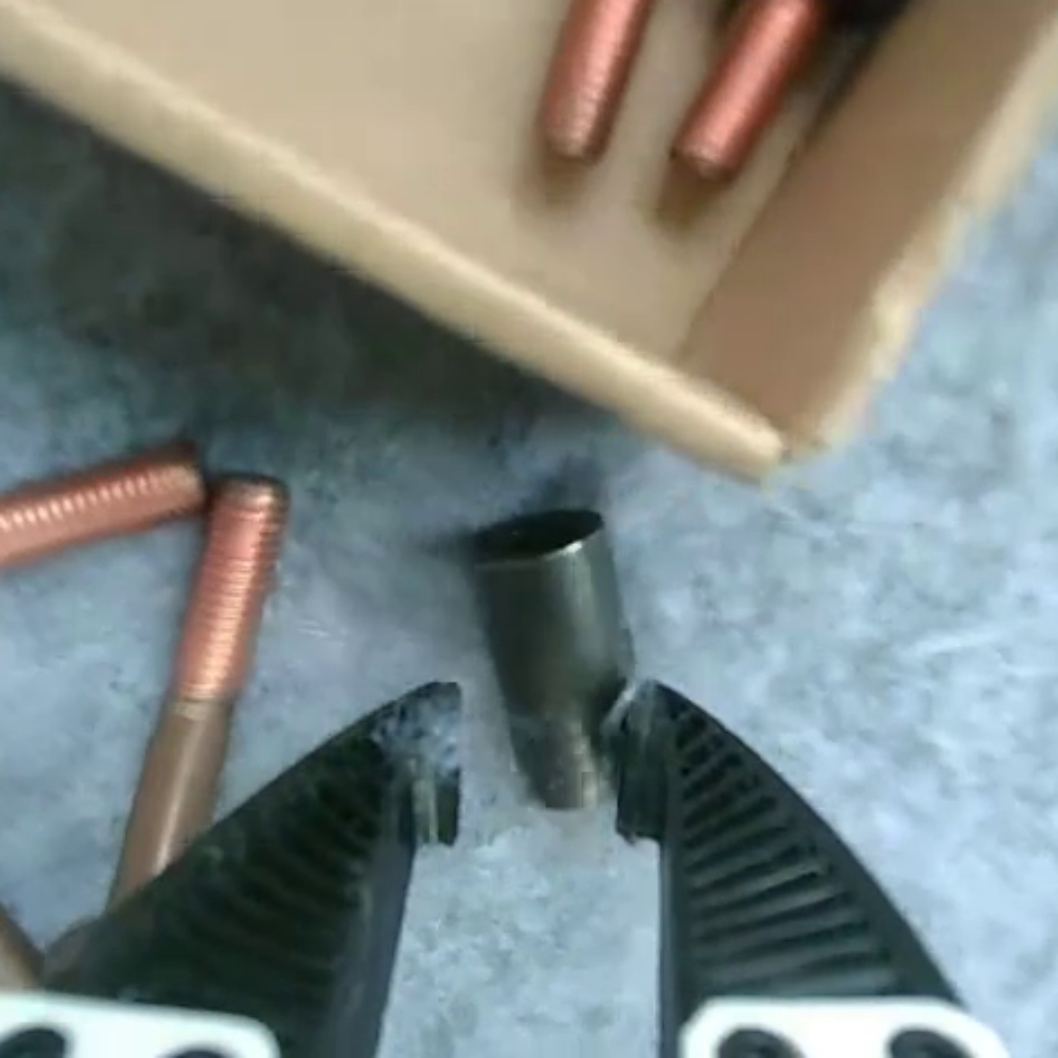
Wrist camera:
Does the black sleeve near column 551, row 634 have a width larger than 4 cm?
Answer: no
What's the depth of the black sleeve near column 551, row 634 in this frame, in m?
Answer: From where the picture was taken, the black sleeve near column 551, row 634 is about 0.118 m away.
